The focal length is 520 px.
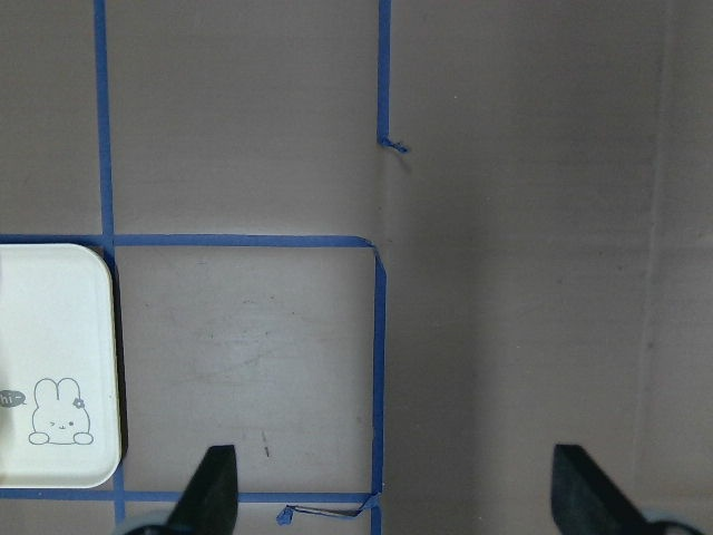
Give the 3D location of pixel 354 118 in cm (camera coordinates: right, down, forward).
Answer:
(-0.4, -12.9, 44.3)

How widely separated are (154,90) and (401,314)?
288 millimetres

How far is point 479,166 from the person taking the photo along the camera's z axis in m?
0.447

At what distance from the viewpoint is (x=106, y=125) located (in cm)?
44.3

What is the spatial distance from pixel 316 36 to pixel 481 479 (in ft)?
1.383

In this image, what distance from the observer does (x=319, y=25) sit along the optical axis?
17.09 inches

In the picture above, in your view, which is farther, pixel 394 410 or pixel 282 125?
pixel 394 410

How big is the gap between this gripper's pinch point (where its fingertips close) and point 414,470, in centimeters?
34.6

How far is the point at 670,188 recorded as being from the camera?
0.450 meters

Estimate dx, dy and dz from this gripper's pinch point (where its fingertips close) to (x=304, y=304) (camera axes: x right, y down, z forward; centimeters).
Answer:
(-6.1, -2.6, 30.1)

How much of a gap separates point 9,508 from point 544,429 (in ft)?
1.655

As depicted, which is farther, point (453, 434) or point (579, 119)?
point (453, 434)

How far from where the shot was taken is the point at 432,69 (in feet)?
1.437

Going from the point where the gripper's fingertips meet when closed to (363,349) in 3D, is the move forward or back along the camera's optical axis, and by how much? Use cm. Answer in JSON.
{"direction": "forward", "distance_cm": 30.5}

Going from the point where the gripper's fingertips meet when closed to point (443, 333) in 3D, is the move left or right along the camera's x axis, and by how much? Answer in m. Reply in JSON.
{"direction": "right", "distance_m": 0.064}

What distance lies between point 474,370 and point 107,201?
0.357 meters

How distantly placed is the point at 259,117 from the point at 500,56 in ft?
0.694

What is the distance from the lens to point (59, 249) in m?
0.451

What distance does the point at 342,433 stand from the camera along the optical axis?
0.474 meters

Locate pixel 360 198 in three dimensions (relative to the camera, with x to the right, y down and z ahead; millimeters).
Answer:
(1, -62, 450)

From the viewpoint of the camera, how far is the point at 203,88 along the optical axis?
440 mm

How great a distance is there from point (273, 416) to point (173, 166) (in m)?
0.239

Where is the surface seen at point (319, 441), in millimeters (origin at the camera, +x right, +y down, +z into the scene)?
(-37, 158, 475)

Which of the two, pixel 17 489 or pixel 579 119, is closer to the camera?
pixel 579 119

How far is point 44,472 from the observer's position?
477mm
